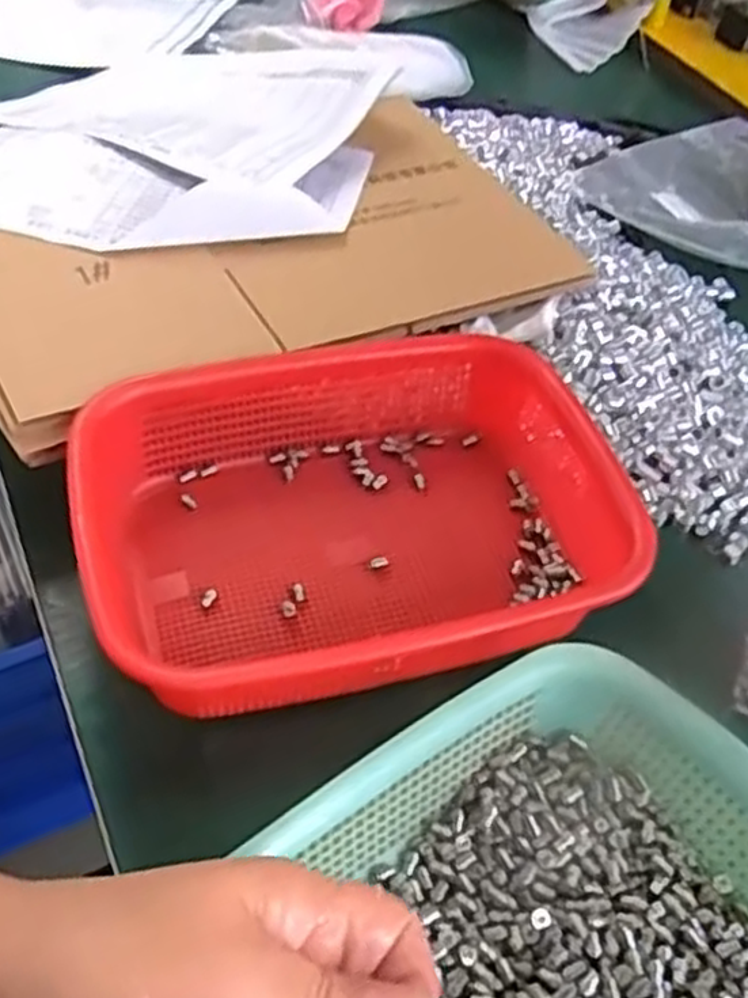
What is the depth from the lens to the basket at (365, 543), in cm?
51.8
